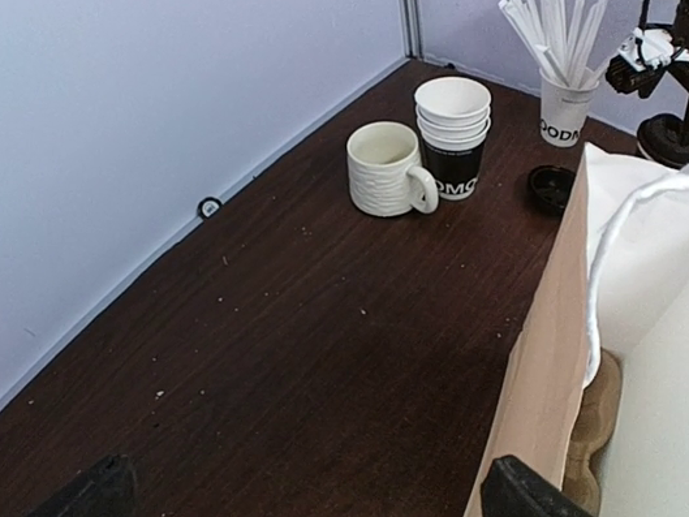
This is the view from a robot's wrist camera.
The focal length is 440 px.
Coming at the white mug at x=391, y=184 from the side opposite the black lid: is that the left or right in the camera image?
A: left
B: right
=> A
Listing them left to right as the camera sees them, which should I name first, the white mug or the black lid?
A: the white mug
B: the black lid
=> A
